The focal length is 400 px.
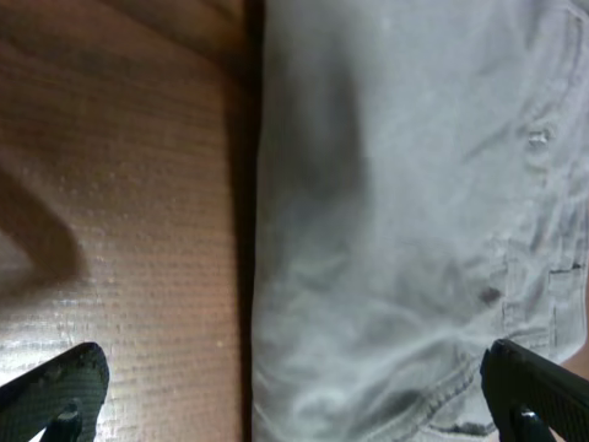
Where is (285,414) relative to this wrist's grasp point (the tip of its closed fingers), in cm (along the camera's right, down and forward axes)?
(-0.3, 3.4, 4.5)

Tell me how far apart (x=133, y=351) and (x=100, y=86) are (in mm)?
82

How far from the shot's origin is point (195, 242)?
0.136 metres

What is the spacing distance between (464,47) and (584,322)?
224 mm

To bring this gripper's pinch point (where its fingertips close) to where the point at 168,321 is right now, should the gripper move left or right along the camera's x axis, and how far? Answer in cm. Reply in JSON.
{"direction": "left", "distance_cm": 4.2}

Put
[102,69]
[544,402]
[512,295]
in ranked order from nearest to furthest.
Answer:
[544,402], [102,69], [512,295]

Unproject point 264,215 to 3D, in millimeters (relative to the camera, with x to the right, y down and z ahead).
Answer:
(-10, -2, 131)

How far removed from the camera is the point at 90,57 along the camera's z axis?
108mm

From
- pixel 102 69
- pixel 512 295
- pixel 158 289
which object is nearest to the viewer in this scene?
pixel 102 69

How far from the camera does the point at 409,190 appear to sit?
15.3 cm

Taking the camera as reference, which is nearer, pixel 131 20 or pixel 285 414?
pixel 131 20

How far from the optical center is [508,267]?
0.219m

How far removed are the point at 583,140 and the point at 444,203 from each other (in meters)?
0.136

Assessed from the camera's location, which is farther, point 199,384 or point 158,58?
point 199,384

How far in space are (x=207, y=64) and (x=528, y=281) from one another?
0.211 meters

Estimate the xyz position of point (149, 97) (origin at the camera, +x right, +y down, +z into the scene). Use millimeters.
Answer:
(-43, -37, 119)

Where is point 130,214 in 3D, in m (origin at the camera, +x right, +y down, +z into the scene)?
(-0.050, -0.002, 0.121)

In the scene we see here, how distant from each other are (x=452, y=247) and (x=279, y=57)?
116 millimetres

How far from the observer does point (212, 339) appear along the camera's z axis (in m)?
0.146

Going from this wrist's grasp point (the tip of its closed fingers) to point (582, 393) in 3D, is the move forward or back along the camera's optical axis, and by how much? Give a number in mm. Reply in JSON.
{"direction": "back", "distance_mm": 27}

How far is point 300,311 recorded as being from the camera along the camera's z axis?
0.438ft

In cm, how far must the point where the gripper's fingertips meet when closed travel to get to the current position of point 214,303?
5.7

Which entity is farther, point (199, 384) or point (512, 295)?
point (512, 295)

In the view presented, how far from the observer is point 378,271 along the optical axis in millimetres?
151

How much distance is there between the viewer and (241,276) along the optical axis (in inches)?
5.87

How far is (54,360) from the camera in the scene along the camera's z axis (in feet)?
0.261
